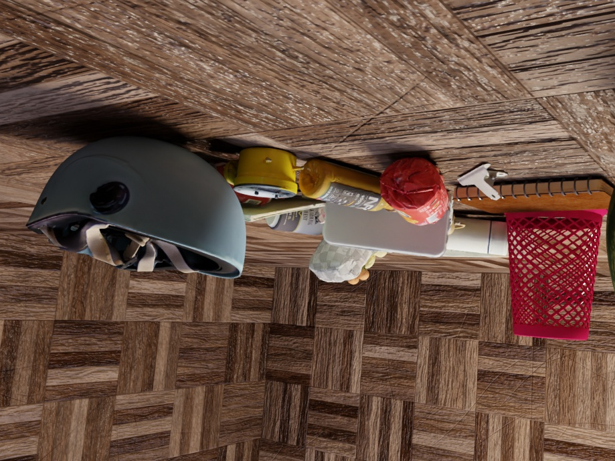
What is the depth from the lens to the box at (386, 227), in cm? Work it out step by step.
Edge pixels: (323, 225), (447, 237)
Real span parallel to the image plane ≈ 20.2 cm
Span in the image = sqrt((447 - 323)^2 + (237 - 225)^2) = 125 px
Focal length ≈ 610 px
Depth = focal length * real span / span in the image = 610 * 20.2 / 125 = 98.6 cm
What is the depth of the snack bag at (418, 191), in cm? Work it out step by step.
Edge pixels: (380, 191), (447, 191)
Real span parallel to the image plane ≈ 9.0 cm
Span in the image = 447 - 380 = 67 px
Depth = focal length * real span / span in the image = 610 * 9.0 / 67 = 81.9 cm
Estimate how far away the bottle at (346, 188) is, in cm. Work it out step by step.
Edge pixels: (298, 185), (392, 207)
Real span parallel to the image plane ≈ 13.9 cm
Span in the image = sqrt((392 - 298)^2 + (207 - 185)^2) = 97 px
Depth = focal length * real span / span in the image = 610 * 13.9 / 97 = 87.4 cm
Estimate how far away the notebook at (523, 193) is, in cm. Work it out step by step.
Edge pixels: (454, 198), (612, 193)
Real span parallel to the image plane ≈ 24.0 cm
Span in the image = sqrt((612 - 454)^2 + (198 - 193)^2) = 158 px
Depth = focal length * real span / span in the image = 610 * 24.0 / 158 = 92.7 cm
